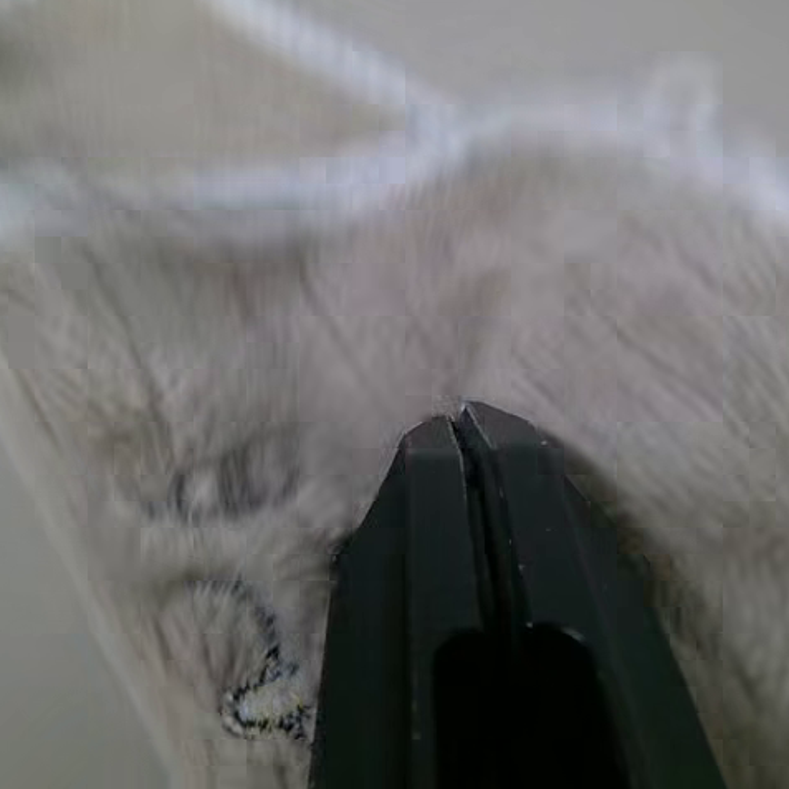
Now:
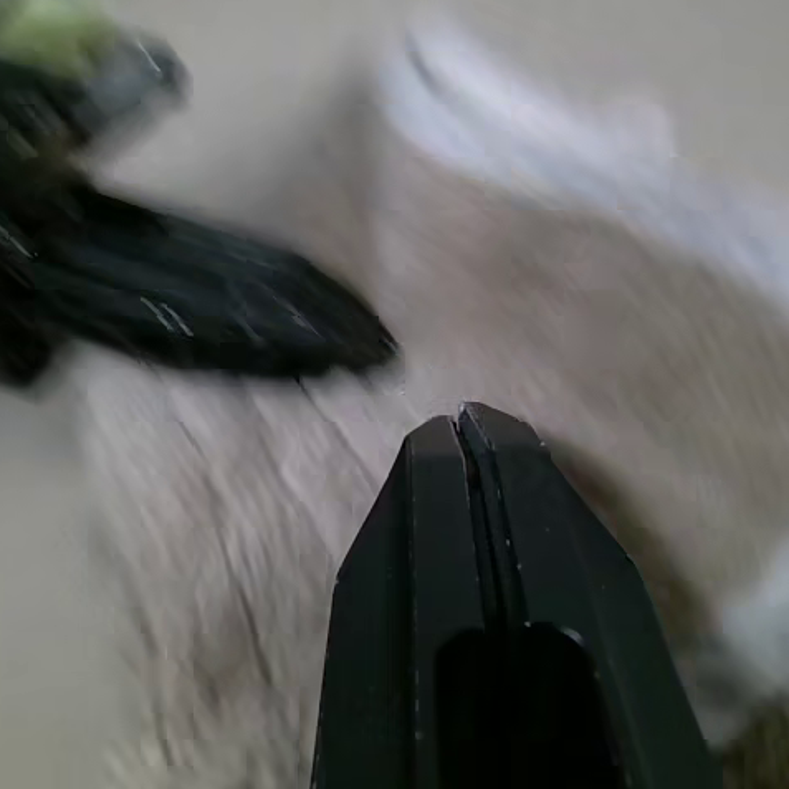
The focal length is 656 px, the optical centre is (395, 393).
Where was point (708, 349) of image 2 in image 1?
moved
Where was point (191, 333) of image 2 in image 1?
moved
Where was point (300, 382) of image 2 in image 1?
moved
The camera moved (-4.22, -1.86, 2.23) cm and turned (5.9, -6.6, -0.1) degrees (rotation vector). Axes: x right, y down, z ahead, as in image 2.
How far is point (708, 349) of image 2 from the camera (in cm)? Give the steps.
In image 1: it moved, so can't triangulate
Depth ≈ 8.6 cm
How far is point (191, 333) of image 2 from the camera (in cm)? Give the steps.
In image 1: it moved, so can't triangulate
Depth ≈ 11.0 cm
